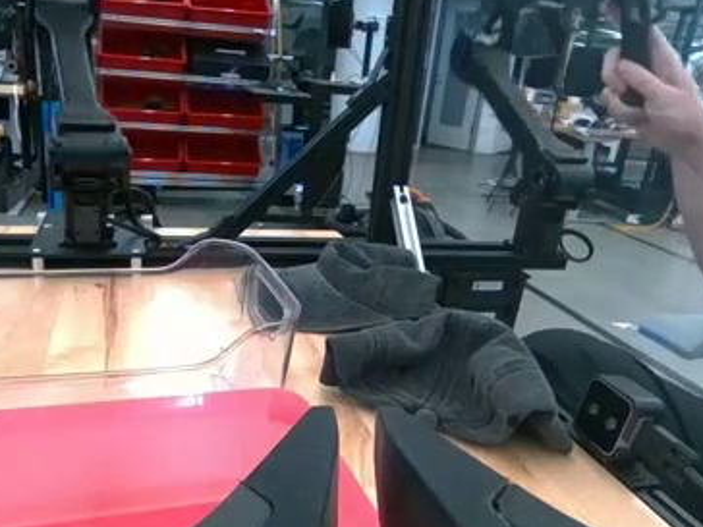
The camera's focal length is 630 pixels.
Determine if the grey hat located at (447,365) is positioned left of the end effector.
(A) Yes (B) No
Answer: B
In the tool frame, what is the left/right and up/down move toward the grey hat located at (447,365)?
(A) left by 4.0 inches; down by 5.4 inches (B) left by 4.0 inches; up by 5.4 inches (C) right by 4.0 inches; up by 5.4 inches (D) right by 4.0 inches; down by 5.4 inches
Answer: D
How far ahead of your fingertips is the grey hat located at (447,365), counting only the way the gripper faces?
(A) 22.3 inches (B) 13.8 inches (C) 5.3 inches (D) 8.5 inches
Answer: B
